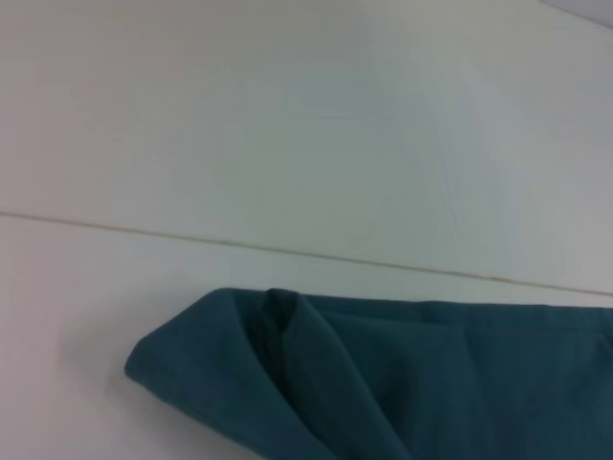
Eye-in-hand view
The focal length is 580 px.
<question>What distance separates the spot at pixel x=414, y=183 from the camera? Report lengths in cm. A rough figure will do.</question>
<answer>approx. 41 cm</answer>
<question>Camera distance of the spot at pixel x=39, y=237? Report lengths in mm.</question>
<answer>approx. 266 mm</answer>
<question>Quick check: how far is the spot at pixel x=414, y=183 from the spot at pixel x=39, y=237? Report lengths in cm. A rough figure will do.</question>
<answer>approx. 25 cm</answer>
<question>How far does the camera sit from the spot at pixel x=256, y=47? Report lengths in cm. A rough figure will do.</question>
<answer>approx. 47 cm</answer>
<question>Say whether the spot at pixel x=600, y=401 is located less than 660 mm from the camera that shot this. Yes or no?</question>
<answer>yes</answer>
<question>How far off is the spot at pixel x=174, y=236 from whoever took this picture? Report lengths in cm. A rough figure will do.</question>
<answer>approx. 30 cm</answer>
